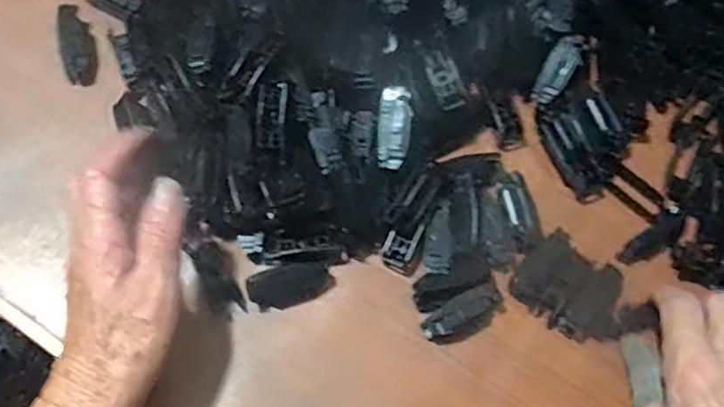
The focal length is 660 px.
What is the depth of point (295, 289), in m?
0.389
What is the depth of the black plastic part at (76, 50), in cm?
42.9
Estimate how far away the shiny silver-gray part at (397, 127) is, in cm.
38.9
